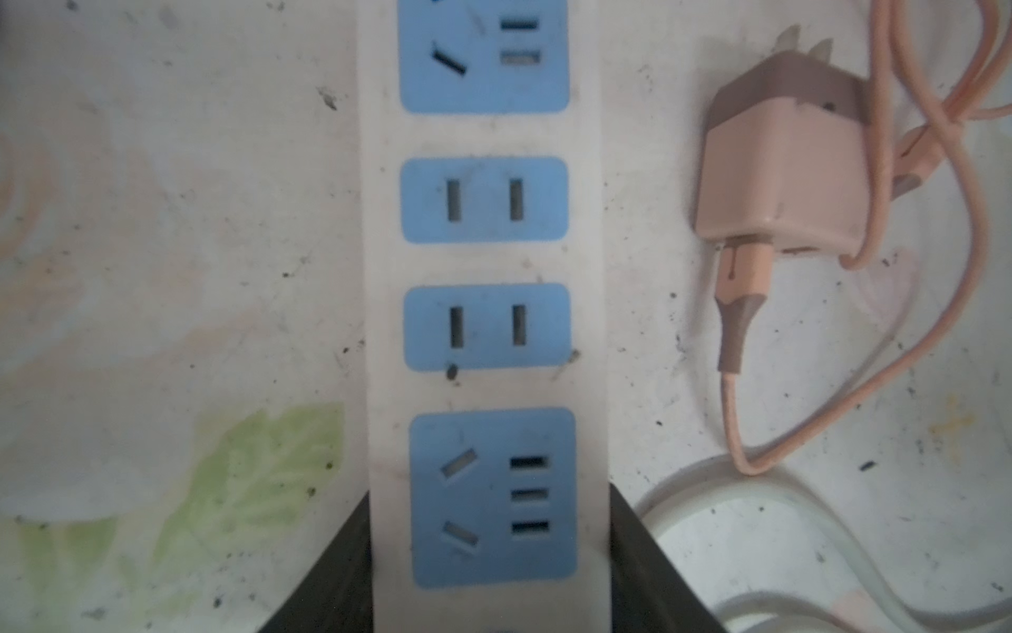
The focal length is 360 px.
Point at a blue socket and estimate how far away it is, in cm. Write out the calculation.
Location: (485, 199)
Opposite edges: (401, 201), (568, 198)
Size in pixels = √((568 − 401)² + (201 − 198)²) = 167 px
True size ≈ 3.4 cm
Depth = focal length × true size ÷ size in pixels = 360 × 3.4 ÷ 167 = 7.3 cm
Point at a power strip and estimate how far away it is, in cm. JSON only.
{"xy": [488, 262], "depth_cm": 7.3}
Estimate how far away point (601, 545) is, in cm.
7.3
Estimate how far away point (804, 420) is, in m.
0.130
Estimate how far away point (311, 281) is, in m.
0.095
